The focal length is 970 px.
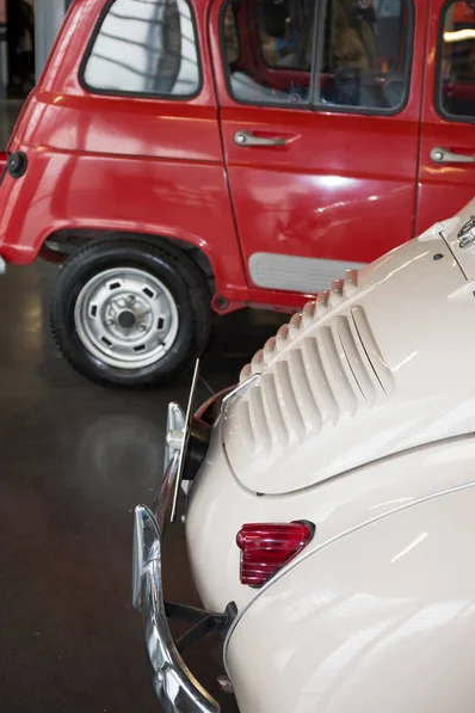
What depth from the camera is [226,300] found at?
4621 millimetres

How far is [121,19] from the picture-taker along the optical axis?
432 centimetres

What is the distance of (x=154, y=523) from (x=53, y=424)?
2.23 meters

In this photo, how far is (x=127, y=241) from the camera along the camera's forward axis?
4.55m

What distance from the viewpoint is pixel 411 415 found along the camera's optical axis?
201 cm

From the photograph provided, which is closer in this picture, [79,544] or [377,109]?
[79,544]

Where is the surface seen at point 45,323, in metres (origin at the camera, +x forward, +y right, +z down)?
(5.80, -1.15, -0.20)

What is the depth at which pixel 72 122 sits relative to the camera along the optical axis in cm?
440

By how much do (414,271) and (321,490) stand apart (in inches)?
27.5

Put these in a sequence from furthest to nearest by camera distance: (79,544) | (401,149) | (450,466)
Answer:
(401,149) → (79,544) → (450,466)

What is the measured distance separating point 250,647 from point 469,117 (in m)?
2.99

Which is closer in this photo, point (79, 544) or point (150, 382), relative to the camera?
point (79, 544)

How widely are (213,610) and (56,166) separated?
9.04ft

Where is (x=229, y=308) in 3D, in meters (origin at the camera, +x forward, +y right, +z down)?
(4.64, -0.04, -0.23)

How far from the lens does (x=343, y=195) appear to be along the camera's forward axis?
4.32m

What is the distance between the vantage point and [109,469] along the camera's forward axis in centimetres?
405

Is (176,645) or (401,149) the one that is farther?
(401,149)

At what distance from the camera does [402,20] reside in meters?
4.23

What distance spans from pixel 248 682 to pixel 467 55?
3158mm

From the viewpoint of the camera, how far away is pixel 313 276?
4426 millimetres

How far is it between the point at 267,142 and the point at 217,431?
7.19ft

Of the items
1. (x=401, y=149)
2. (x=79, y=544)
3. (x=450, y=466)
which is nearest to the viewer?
(x=450, y=466)

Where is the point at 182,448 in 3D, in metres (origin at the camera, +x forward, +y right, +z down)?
(2.35, -0.13, 0.22)
